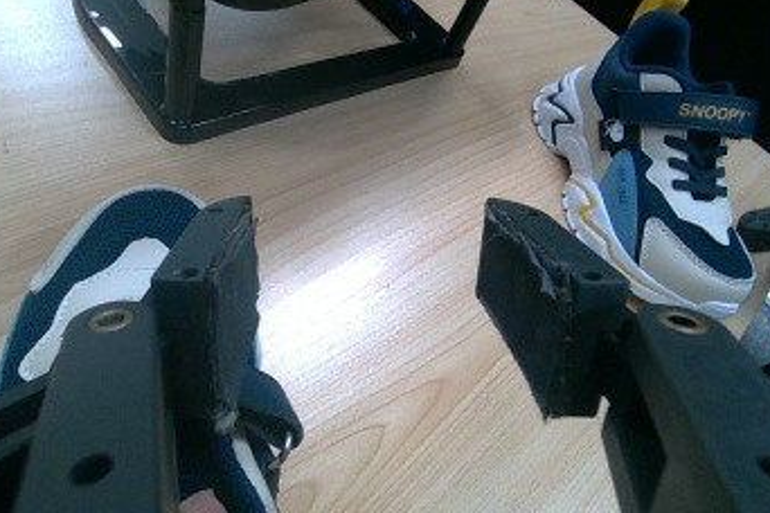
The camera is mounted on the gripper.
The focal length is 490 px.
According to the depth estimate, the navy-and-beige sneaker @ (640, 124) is 306 mm from the camera.
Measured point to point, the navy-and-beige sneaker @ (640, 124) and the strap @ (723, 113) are 42 mm apart.
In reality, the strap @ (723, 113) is 21 mm wide.
